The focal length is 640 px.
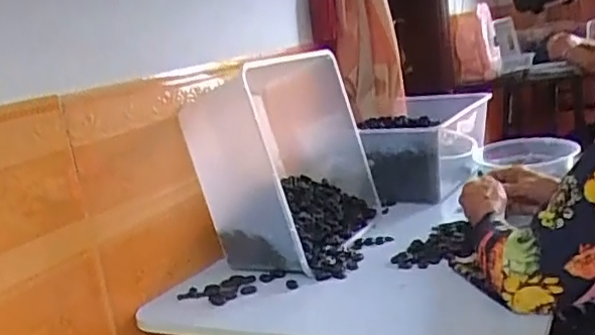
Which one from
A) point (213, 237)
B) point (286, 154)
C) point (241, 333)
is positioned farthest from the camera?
point (286, 154)

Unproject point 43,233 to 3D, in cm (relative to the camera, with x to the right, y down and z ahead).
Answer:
(-28.3, 7.4, 71.2)

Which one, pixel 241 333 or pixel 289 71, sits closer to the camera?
pixel 241 333

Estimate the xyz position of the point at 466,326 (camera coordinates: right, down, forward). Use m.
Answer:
(0.182, 0.171, 0.685)

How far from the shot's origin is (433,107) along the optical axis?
4.262 feet

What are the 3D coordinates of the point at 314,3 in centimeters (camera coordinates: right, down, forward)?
(2.7, -26.7, 103.9)

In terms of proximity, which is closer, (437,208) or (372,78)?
(437,208)

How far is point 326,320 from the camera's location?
0.731 metres

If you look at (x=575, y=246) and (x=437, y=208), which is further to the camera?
(x=437, y=208)

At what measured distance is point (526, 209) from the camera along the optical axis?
1.007m

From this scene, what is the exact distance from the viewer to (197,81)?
1025 mm

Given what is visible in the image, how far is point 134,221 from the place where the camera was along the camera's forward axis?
3.000 ft

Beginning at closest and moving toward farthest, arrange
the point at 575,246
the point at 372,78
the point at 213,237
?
the point at 575,246 < the point at 213,237 < the point at 372,78

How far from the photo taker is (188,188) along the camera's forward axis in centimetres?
93.3

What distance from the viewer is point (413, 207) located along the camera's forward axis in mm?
1116

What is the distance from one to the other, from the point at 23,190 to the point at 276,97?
45.6 centimetres

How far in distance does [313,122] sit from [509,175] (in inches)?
12.90

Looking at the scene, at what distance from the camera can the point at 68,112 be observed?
714mm

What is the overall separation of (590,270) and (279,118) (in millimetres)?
554

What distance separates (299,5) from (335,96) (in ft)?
0.613

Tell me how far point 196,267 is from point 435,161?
0.473 m

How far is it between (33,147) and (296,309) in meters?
0.351

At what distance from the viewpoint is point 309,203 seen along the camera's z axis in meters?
1.029
